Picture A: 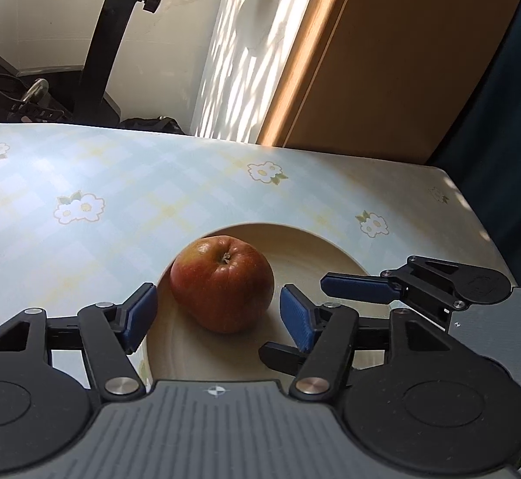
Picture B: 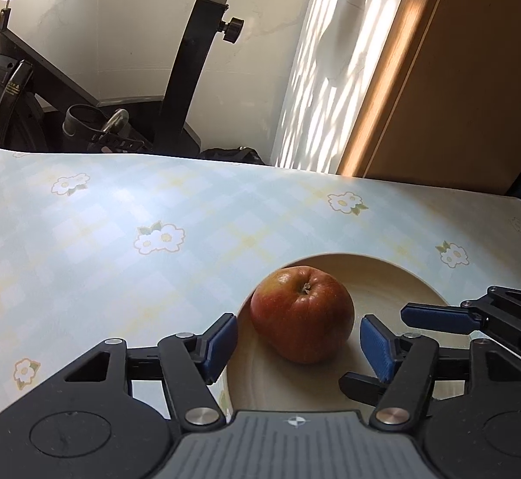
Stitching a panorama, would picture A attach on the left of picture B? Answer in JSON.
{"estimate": "no"}
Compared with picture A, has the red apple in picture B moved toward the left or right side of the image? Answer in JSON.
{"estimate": "right"}
